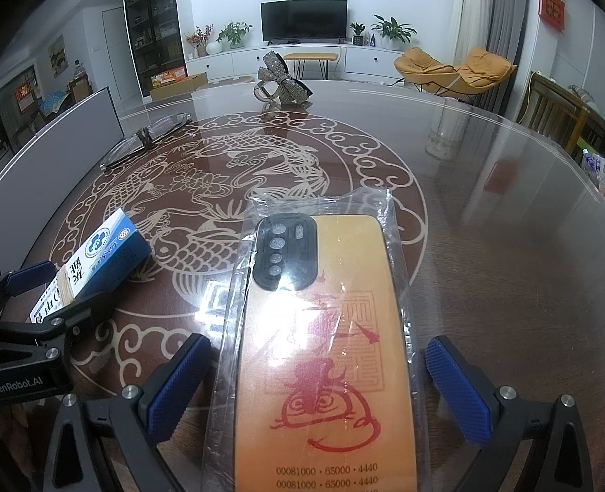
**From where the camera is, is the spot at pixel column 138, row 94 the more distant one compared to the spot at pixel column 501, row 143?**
Yes.

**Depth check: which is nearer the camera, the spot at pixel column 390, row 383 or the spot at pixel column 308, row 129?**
spot at pixel column 390, row 383

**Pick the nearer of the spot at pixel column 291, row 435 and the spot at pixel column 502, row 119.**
spot at pixel column 291, row 435

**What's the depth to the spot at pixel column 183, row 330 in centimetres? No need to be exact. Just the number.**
12

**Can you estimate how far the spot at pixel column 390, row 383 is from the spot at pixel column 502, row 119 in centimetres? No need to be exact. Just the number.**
55

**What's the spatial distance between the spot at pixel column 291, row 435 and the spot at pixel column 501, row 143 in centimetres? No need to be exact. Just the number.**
41

